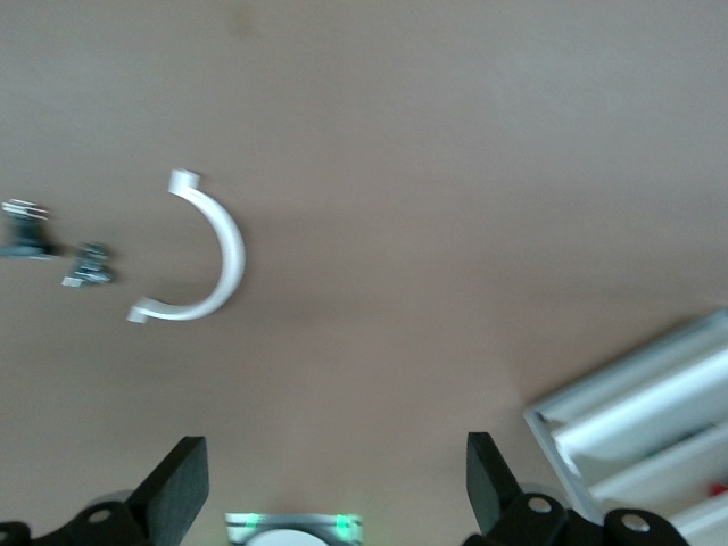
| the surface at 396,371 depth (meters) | 0.564 |
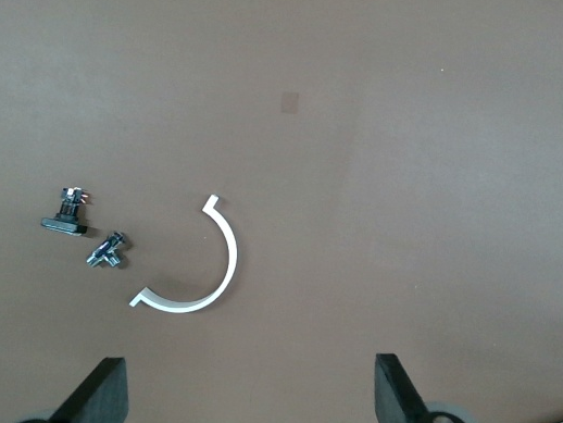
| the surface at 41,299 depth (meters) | 0.607 |
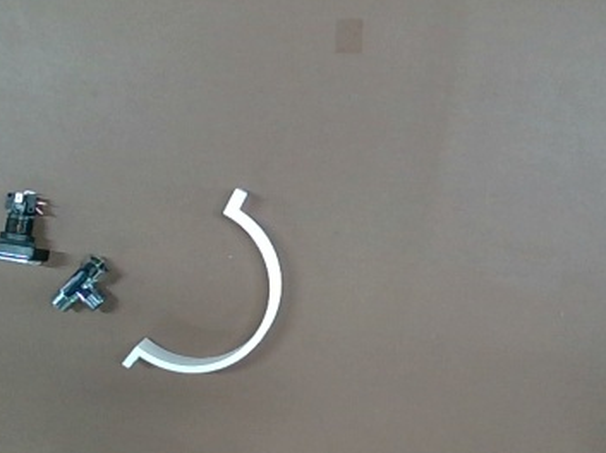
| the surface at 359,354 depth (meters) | 0.607 |
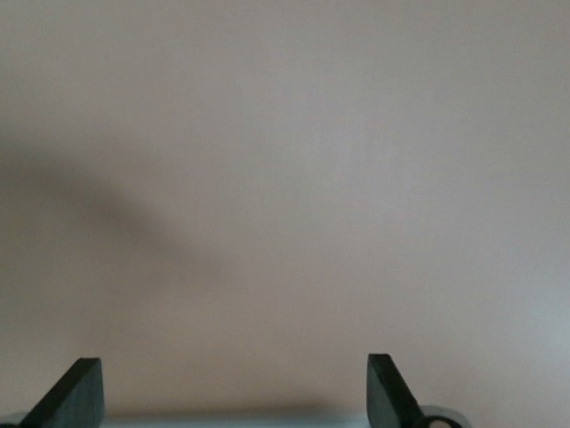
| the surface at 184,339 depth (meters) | 0.372 |
